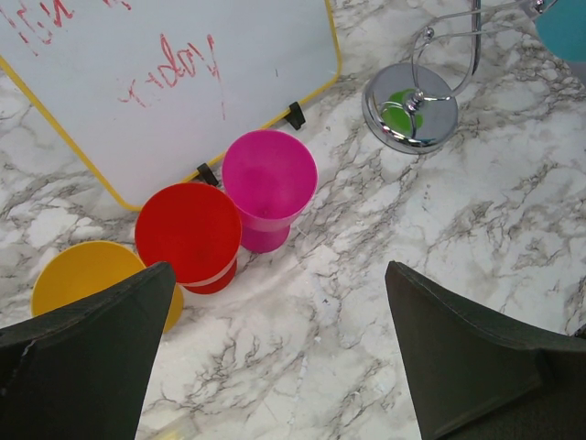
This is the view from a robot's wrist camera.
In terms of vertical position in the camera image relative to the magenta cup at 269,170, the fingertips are further down.
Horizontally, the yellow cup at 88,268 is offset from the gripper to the left.
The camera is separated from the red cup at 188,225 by 13 inches.
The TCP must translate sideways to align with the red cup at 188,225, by 4 inches left.
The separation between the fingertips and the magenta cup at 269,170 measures 9 inches.
